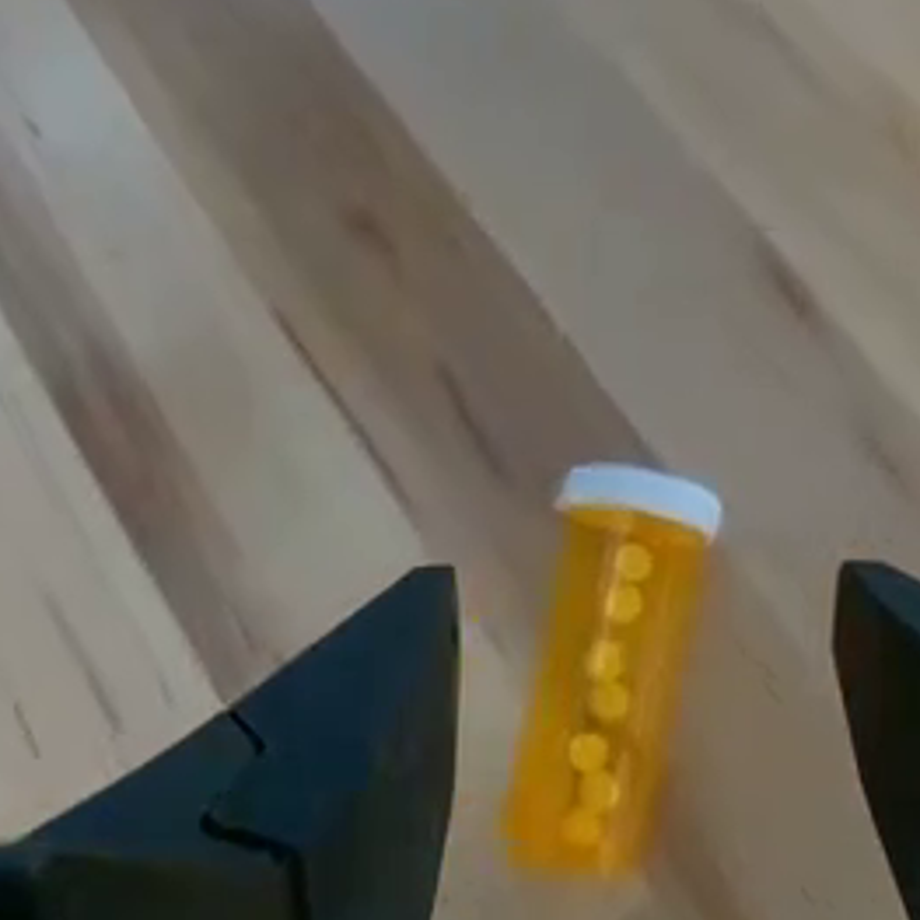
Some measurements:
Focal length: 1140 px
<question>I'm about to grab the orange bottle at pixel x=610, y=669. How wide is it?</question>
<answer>It's about 24 millimetres across.</answer>
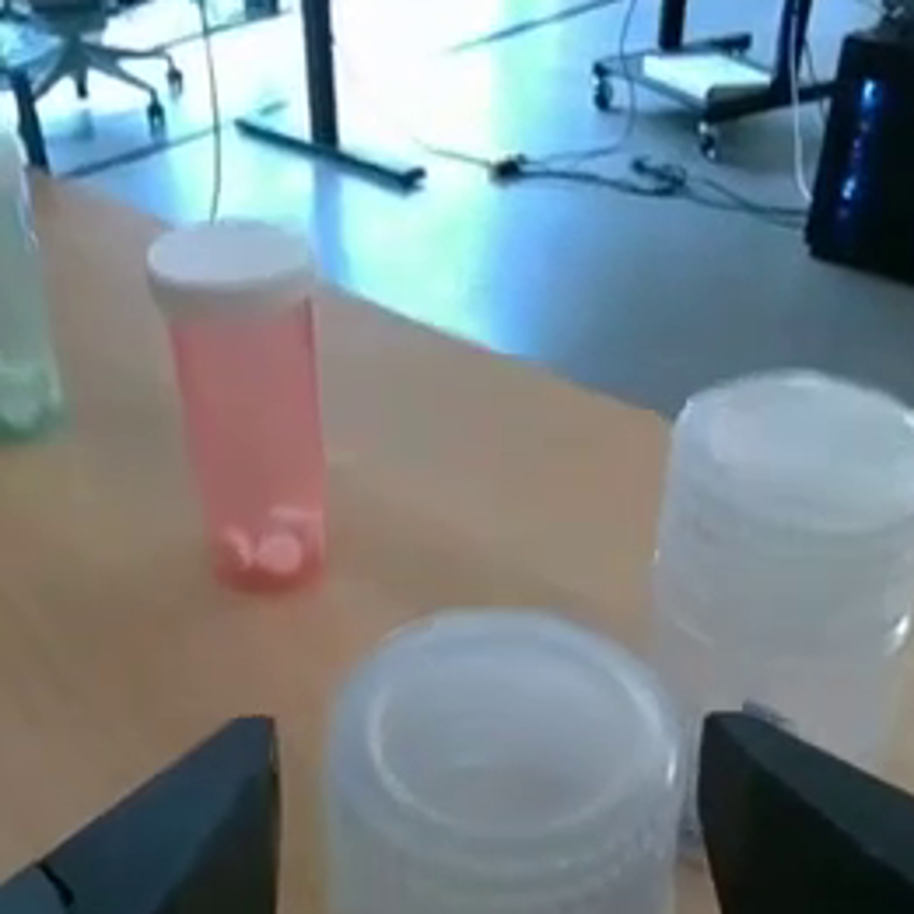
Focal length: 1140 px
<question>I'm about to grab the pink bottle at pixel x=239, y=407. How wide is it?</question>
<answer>It's about 23 millimetres across.</answer>
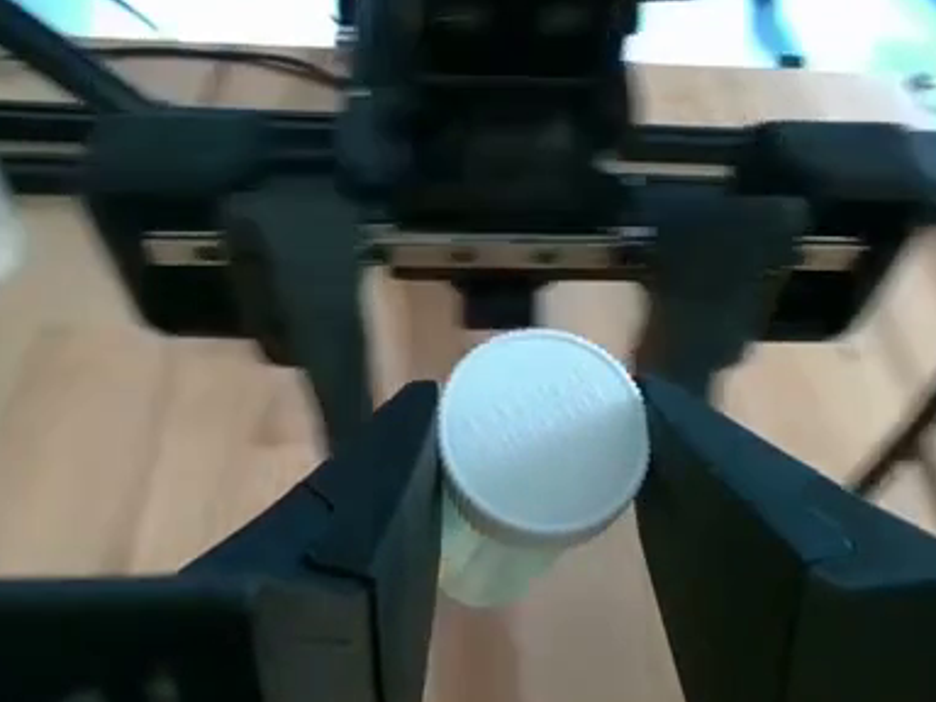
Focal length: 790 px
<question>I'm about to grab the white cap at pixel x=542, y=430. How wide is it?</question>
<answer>It's about 25 millimetres across.</answer>
